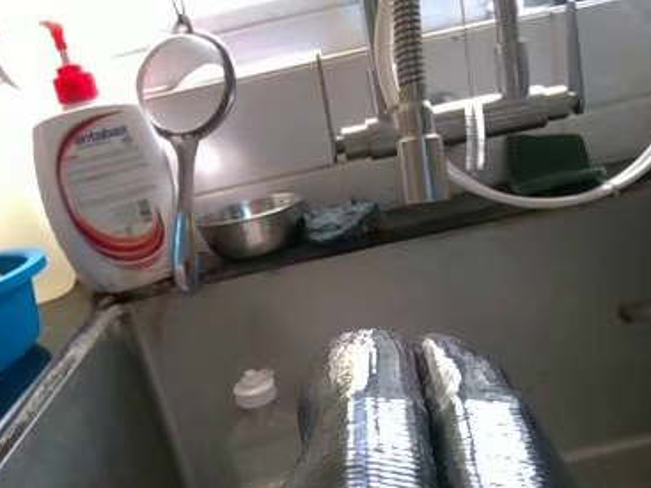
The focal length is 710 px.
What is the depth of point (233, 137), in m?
0.56
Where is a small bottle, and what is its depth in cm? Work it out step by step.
Location: (105, 176)
Endpoints: (83, 68), (127, 289)
Apparent span = √((127 − 83)² + (289 − 68)²) = 225 px
Real span ≈ 16.0 cm
Depth = focal length × real span / apparent span = 710 × 16.0 / 225 = 50.5 cm
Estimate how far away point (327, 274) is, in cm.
54.3
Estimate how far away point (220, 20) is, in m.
0.61
